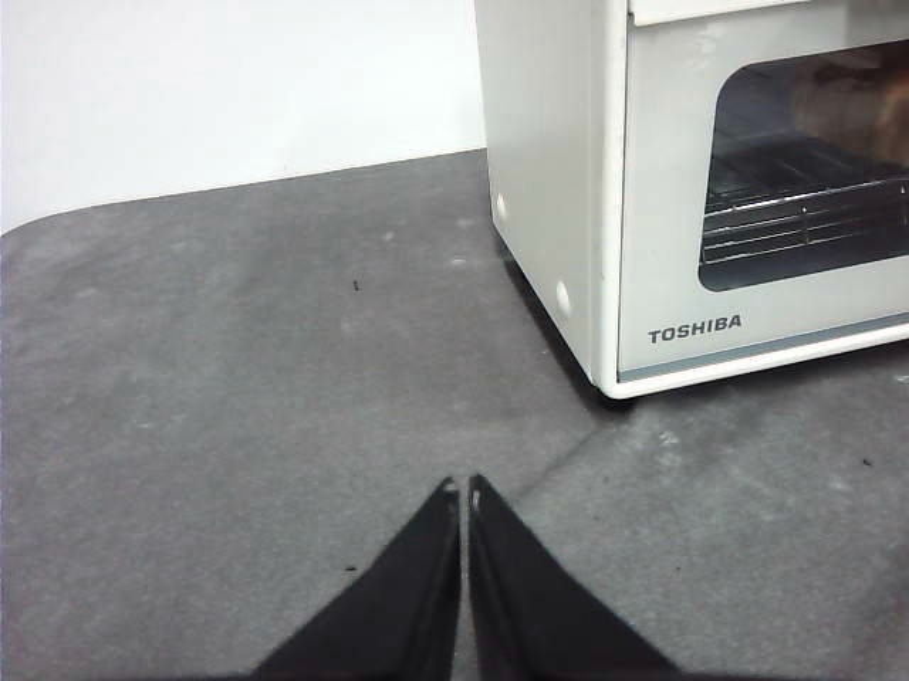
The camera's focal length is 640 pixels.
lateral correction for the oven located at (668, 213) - right
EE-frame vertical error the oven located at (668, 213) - up 3.2 cm
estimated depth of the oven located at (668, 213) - 24.0 cm
